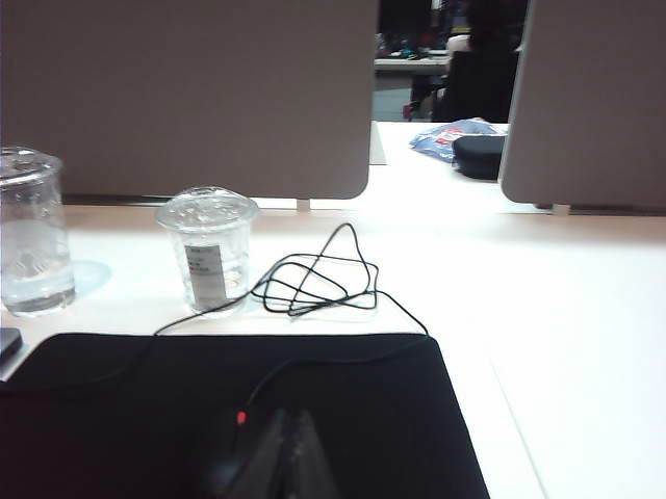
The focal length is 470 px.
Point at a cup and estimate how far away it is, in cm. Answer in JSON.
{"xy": [209, 218], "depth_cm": 43.5}
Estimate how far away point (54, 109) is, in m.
0.689
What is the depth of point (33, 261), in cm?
45.3
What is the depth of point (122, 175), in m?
0.736
